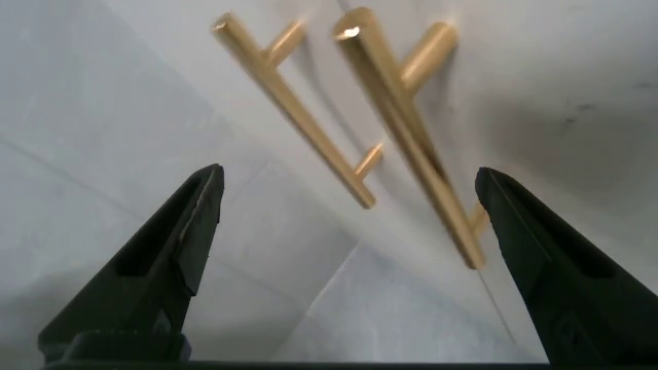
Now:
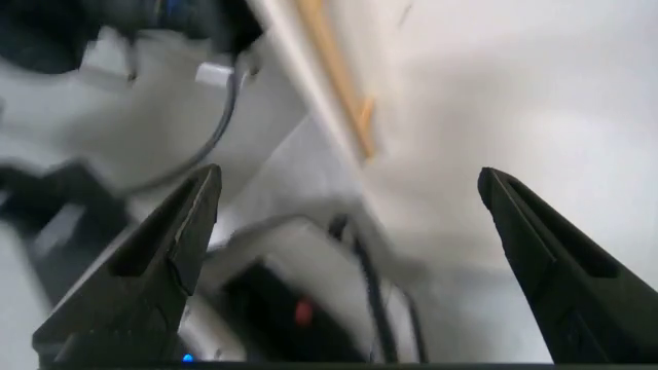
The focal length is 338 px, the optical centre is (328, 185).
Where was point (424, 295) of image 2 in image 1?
out of view
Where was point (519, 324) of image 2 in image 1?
out of view
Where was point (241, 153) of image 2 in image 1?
[277, 309]
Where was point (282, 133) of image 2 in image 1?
[324, 278]
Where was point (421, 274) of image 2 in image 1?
out of view
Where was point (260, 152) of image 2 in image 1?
[300, 302]
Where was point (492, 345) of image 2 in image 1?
out of view
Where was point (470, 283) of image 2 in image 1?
out of view
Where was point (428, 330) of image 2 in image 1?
out of view
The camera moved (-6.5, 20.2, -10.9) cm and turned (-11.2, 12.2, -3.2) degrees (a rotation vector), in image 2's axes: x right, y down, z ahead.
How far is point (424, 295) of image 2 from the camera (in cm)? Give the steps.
In image 1: out of view, so can't triangulate
Estimated depth ≈ 71.6 cm
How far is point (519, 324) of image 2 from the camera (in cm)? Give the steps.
In image 1: out of view, so can't triangulate
Estimated depth ≈ 61.6 cm
